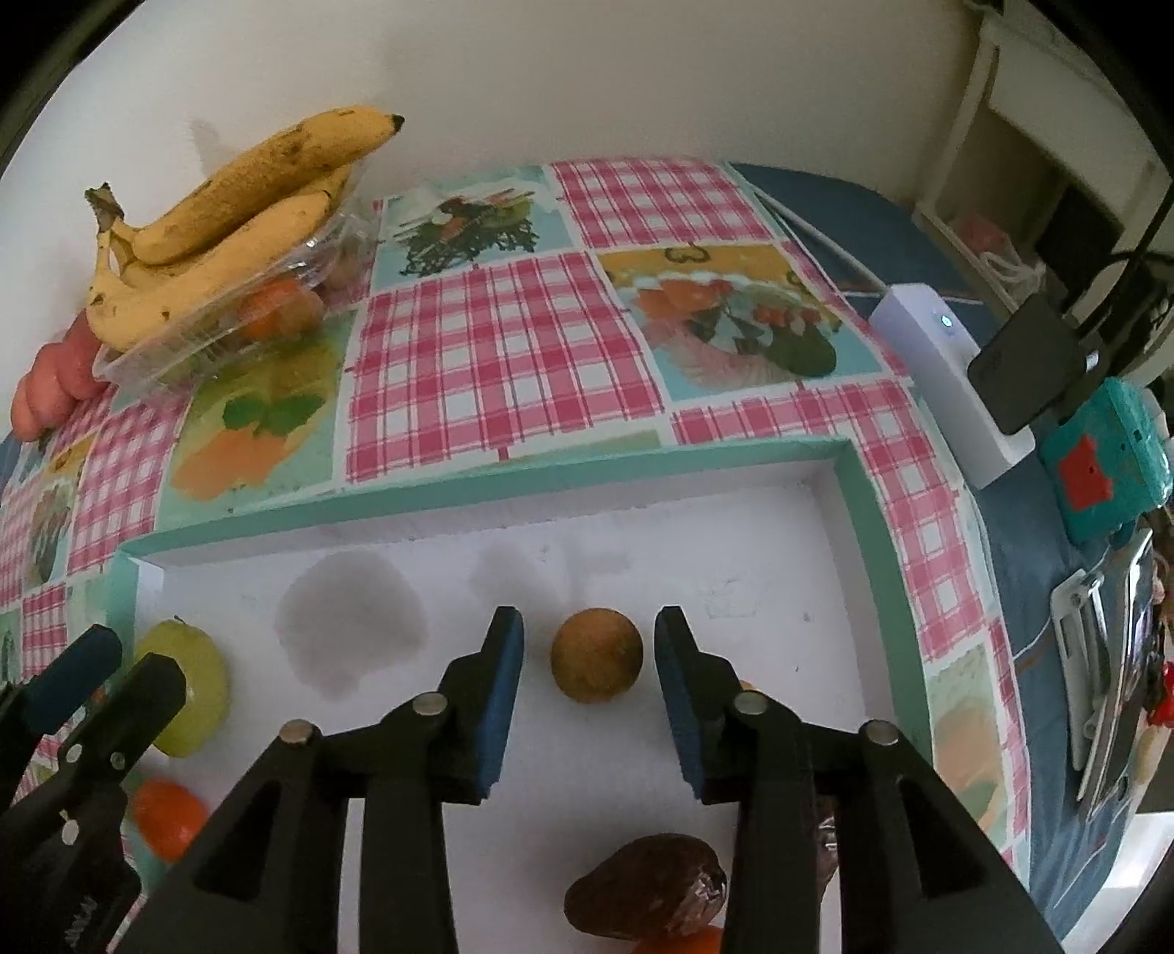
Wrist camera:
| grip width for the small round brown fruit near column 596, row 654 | 25 mm |
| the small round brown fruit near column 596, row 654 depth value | 115 mm |
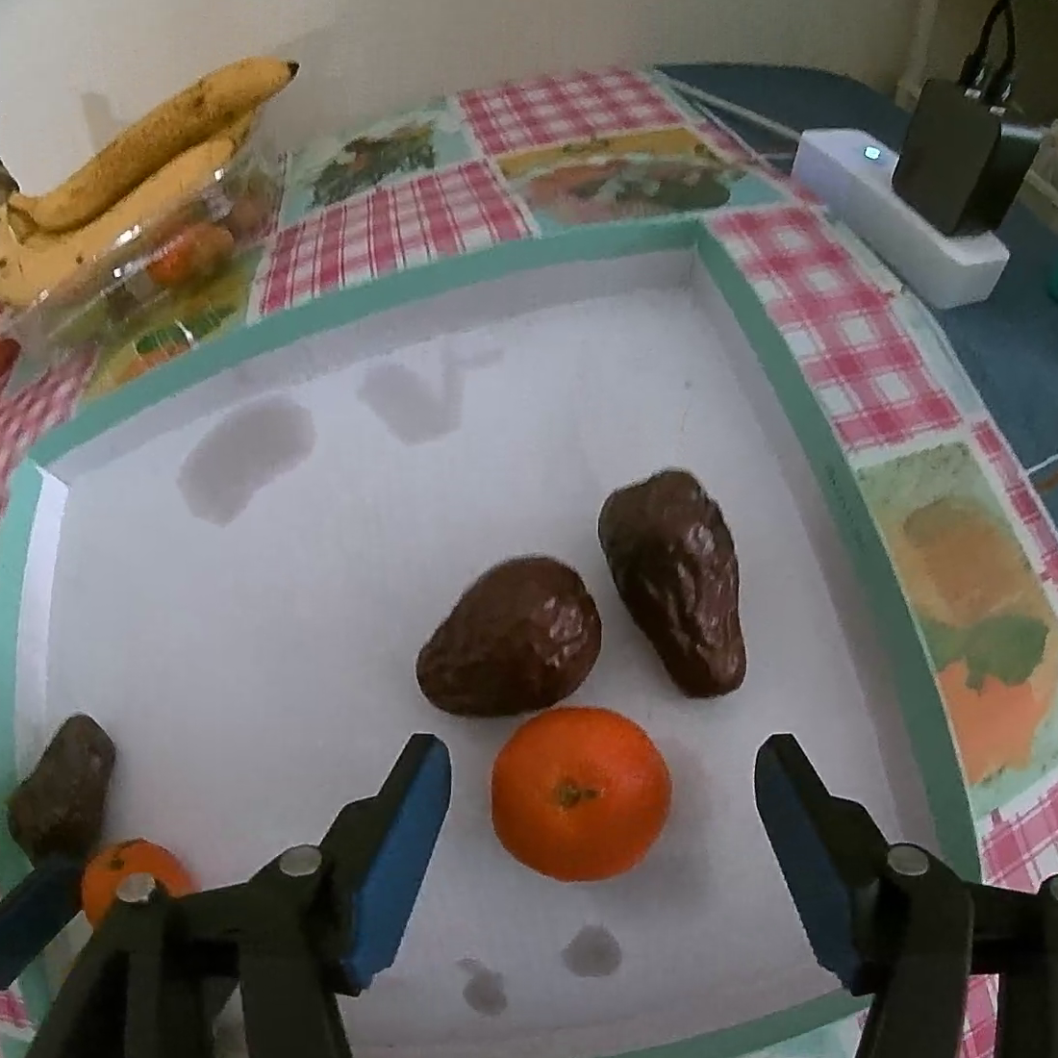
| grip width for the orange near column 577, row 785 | 38 mm |
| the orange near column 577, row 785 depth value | 113 mm |
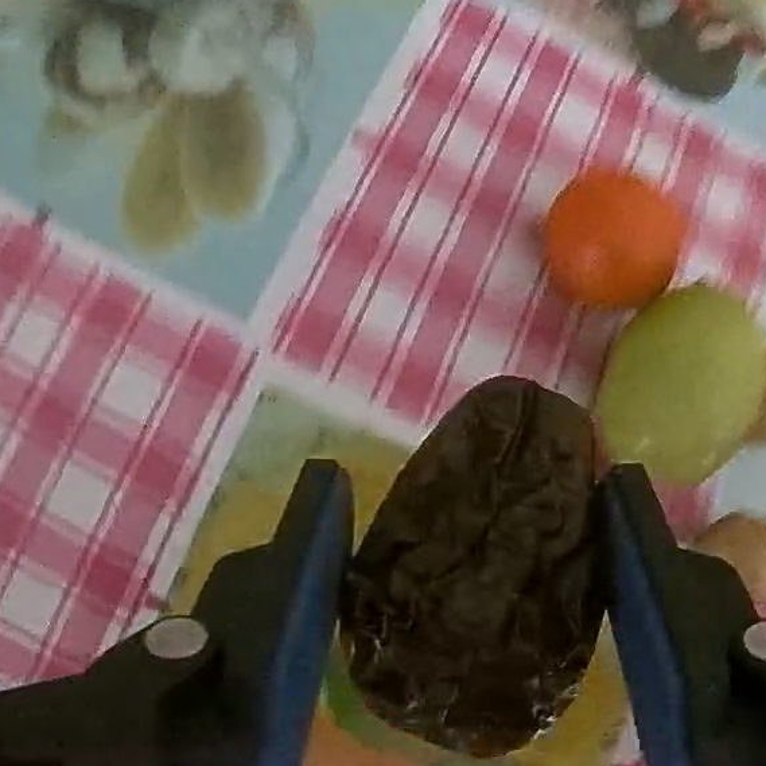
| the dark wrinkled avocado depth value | 96 mm |
